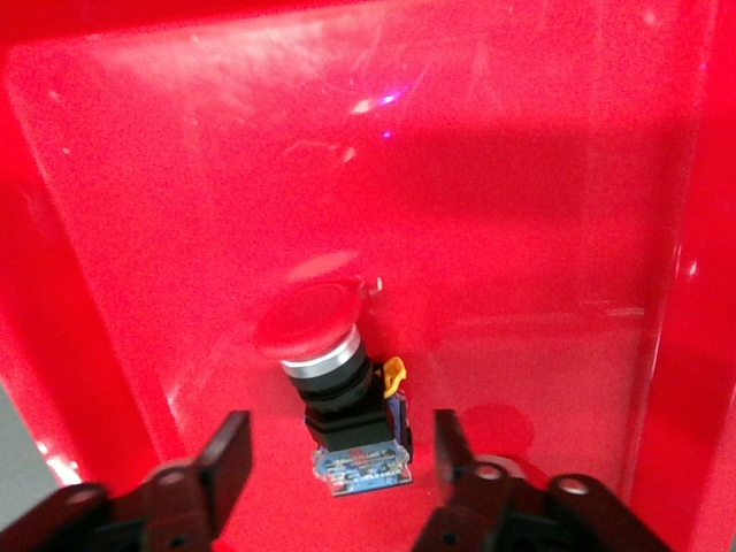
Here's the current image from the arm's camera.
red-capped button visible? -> Yep.
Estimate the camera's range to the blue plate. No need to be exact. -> Not in view.
